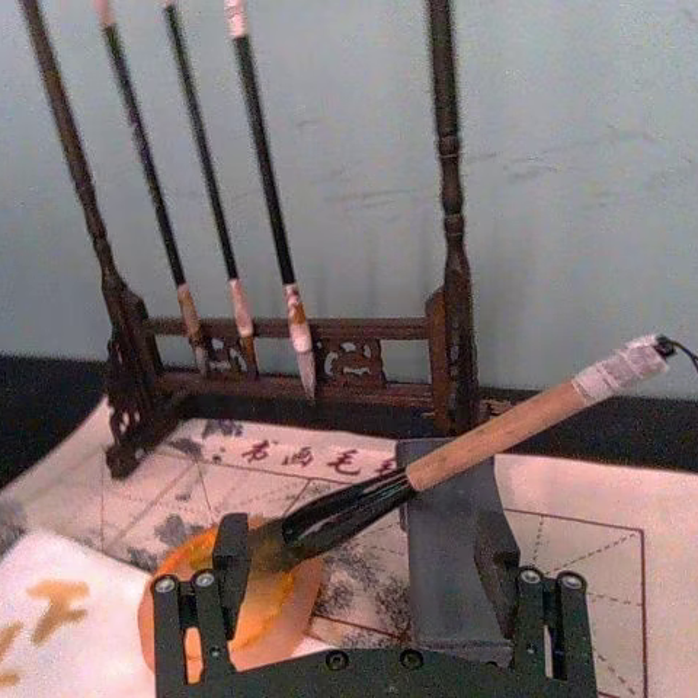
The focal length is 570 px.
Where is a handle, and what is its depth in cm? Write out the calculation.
Position in the image: (636, 362)
Opposite edges: (407, 475), (659, 350)
Size in pixels = sqrt((659 - 407)^2 + (475 - 350)^2) = 281 px
Actual size: about 11.1 cm
Distance from the camera = focal length * actual size / size in pixels = 570 * 11.1 / 281 = 22.5 cm
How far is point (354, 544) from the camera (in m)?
0.328
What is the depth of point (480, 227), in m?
0.416
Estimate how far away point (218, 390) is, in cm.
41.6
